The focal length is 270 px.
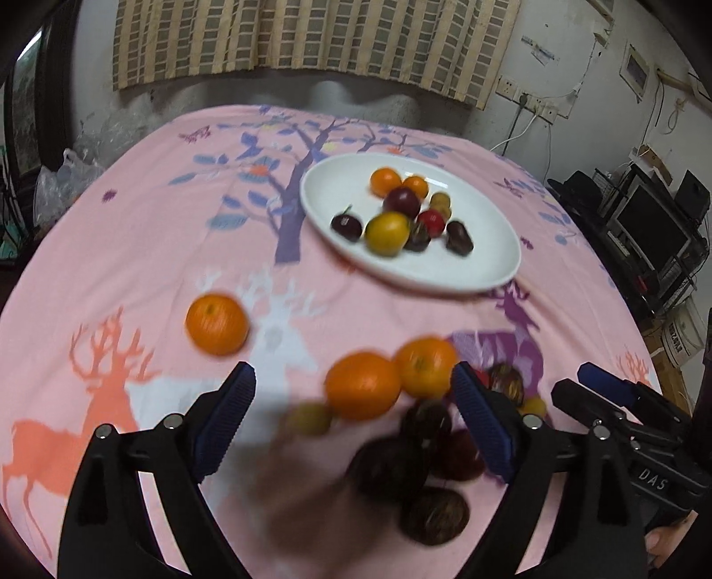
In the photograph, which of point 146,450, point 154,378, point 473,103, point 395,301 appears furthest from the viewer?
point 473,103

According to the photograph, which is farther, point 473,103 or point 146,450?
point 473,103

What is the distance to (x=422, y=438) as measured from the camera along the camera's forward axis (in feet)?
0.444

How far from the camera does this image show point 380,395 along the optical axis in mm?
140

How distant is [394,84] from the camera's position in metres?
0.771

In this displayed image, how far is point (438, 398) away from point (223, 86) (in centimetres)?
113.0

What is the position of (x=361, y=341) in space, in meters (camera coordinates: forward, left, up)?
(0.194, -0.006, -0.034)

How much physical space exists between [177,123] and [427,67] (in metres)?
0.718

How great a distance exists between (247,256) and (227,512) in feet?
0.661

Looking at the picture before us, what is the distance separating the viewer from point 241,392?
97mm

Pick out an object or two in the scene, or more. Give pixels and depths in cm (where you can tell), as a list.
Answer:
- monitor (650,227)
- dark passion fruit (459,236): 26.3 cm
- yellow fruit (387,233): 23.0 cm
- white plate (499,232): 30.4 cm

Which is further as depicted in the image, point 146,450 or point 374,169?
point 374,169

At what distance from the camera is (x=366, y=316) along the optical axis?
20.8 cm

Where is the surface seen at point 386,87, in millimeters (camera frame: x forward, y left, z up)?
(782, -122, 742)

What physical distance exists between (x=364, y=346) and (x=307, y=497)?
110mm

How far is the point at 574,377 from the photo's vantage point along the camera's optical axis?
20.6cm

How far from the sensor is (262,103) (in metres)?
0.793

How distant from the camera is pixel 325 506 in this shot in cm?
12.1
